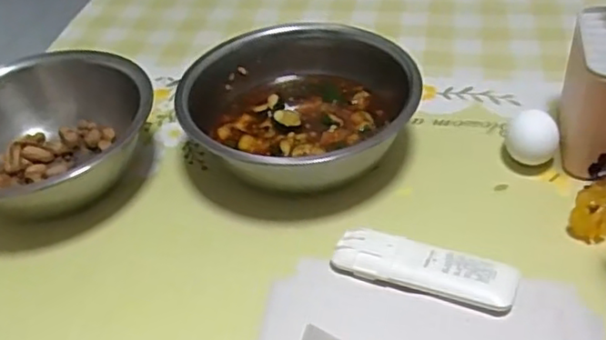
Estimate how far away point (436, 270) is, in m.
0.425
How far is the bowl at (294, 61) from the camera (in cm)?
54.4
